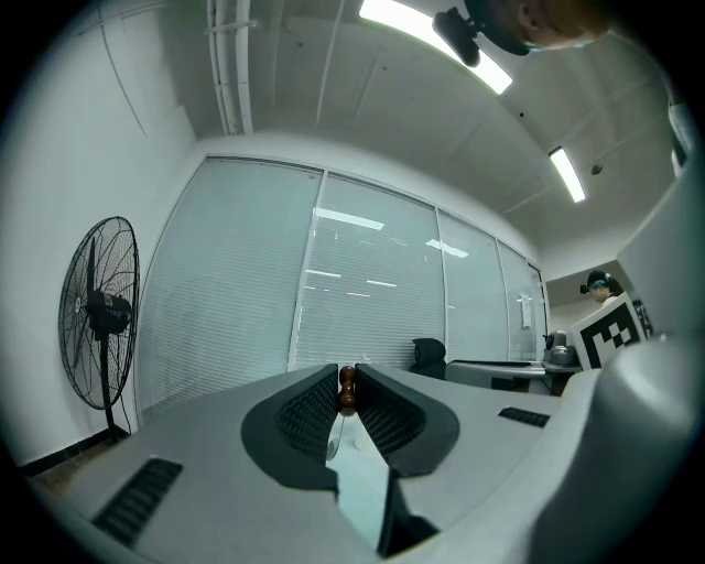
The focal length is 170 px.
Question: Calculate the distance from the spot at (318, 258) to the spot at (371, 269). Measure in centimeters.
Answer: 36.5 cm

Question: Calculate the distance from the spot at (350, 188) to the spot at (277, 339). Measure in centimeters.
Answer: 124.2 cm

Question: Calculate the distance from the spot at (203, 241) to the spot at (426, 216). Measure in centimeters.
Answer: 182.3 cm

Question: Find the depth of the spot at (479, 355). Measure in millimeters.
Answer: 1245 mm

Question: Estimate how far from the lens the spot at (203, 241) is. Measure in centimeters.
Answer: 85.5 cm

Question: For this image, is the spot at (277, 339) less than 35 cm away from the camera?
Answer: nope

